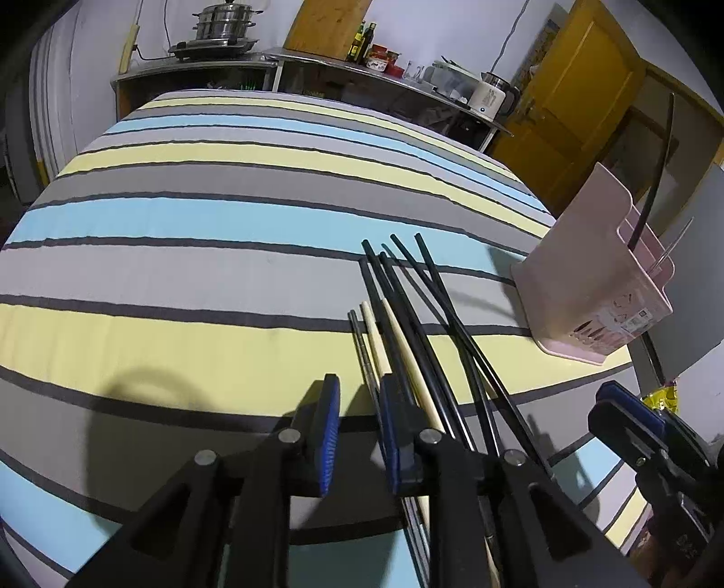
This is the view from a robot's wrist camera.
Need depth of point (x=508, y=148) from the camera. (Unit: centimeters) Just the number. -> 115.3
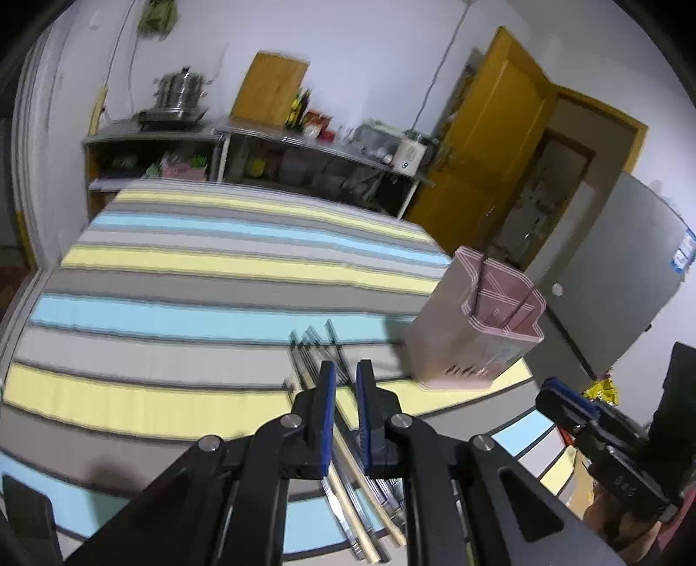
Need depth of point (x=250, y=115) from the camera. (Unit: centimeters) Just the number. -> 114.4
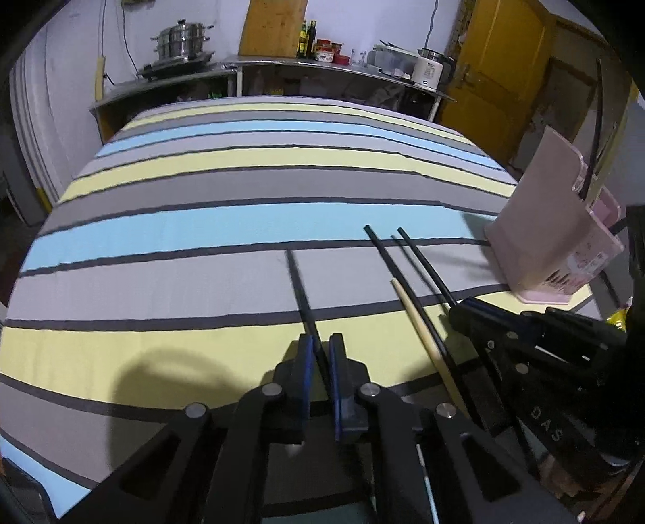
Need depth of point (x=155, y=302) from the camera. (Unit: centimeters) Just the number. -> 12.5
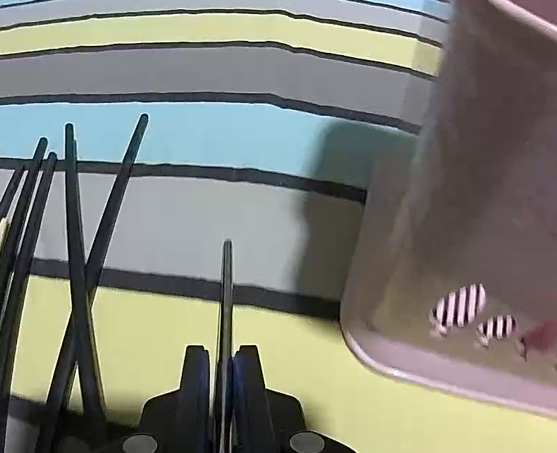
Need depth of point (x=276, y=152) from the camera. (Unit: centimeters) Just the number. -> 17.8
